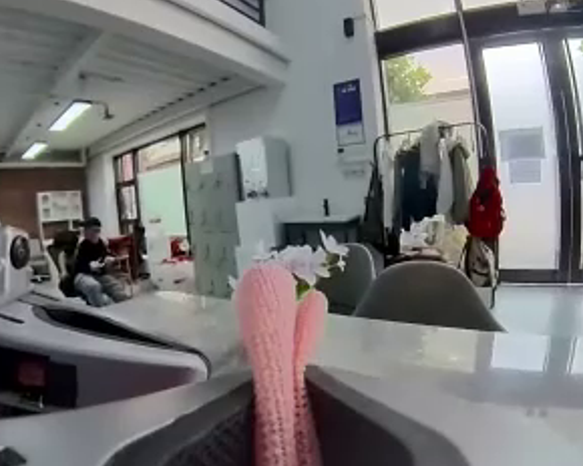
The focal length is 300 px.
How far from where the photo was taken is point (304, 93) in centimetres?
320.6

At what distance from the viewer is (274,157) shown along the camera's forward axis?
3.284 m

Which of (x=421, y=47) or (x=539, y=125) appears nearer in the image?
(x=539, y=125)

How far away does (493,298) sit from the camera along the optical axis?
2337 millimetres

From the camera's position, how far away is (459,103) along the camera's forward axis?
2643 mm

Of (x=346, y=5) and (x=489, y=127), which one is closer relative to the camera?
(x=489, y=127)

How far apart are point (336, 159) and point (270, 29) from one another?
6.273ft

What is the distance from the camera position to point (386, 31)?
2.834m

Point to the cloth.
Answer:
[284,398]

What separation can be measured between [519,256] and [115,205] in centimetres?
590.4

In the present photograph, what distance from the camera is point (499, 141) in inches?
97.68

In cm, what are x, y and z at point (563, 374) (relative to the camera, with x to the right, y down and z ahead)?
(38.6, 20.8, 32.3)

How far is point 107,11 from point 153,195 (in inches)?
137.98

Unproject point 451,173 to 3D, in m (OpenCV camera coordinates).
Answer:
(1.318, -0.482, 2.293)

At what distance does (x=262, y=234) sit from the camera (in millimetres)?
3199

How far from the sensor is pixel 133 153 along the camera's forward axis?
481.2 cm

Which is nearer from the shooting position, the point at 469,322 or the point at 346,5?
the point at 469,322

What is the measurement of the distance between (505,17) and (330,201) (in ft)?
8.635
